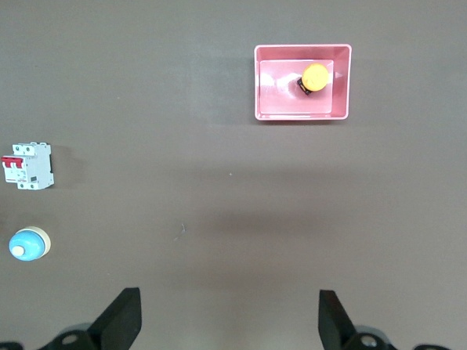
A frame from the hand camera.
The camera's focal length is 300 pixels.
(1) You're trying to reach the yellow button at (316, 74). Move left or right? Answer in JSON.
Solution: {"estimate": "right"}
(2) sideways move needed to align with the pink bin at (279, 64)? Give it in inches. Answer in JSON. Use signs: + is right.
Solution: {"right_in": 2.4}
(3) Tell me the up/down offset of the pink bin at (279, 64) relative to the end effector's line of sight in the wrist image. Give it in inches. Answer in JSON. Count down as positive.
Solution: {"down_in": -9.0}
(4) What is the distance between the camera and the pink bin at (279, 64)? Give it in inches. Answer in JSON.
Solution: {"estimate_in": 20.3}
